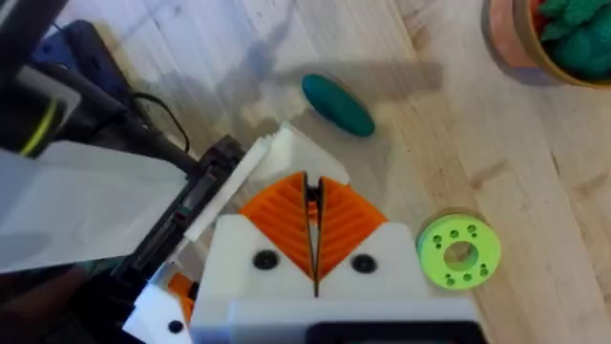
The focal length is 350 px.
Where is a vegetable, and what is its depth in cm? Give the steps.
Position in the image: (337, 105)
Edge pixels: (301, 79), (372, 132)
Size in pixels = sqrt((372 - 301)^2 + (132 - 79)^2) = 89 px
True size: about 9.1 cm
Depth = focal length * true size / size in pixels = 350 * 9.1 / 89 = 35.8 cm
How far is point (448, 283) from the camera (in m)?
0.41
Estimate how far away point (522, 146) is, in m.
0.38
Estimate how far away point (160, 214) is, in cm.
19.7
